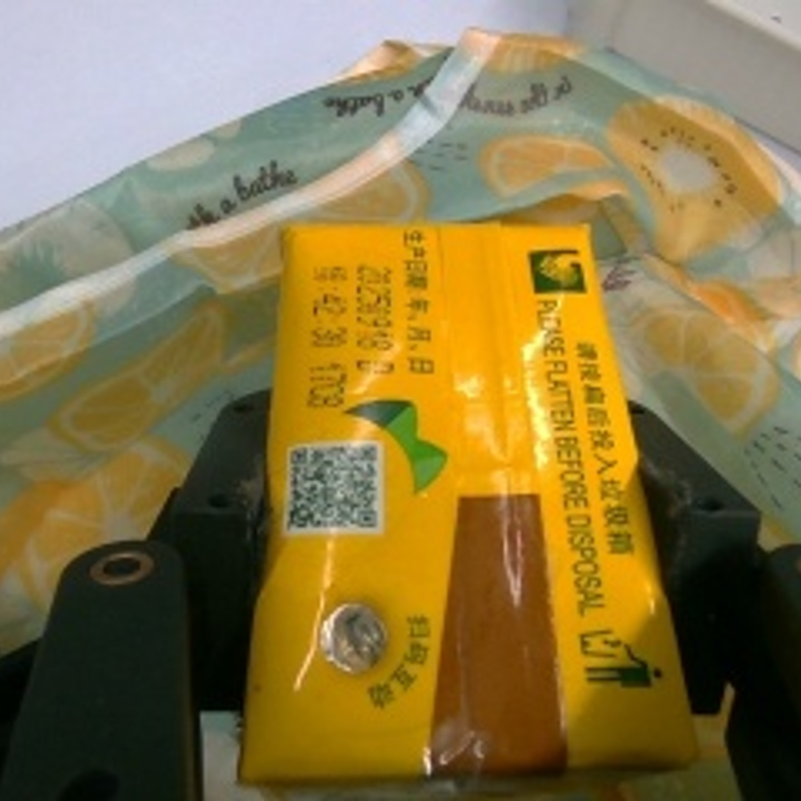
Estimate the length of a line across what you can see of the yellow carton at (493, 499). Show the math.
Real span ≈ 4.2 cm
Edge pixels: (271, 506), (638, 496)
Span in pixels = √((638 - 271)² + (506 - 496)²) = 367 px
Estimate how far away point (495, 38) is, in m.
0.157
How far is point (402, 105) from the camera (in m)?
0.158
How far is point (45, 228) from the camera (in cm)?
14.5
